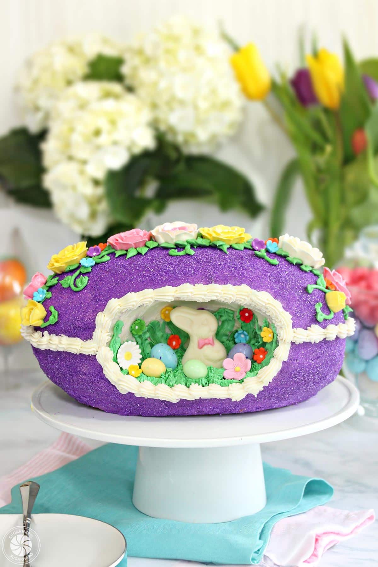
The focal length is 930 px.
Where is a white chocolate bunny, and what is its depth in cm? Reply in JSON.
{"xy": [200, 335], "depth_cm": 75.2}
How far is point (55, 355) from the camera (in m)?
0.755
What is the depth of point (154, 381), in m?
0.733
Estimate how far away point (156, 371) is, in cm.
73.7
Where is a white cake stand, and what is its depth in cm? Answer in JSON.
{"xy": [199, 449], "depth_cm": 75.1}
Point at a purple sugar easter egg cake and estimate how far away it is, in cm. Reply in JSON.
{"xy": [187, 321], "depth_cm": 75.4}
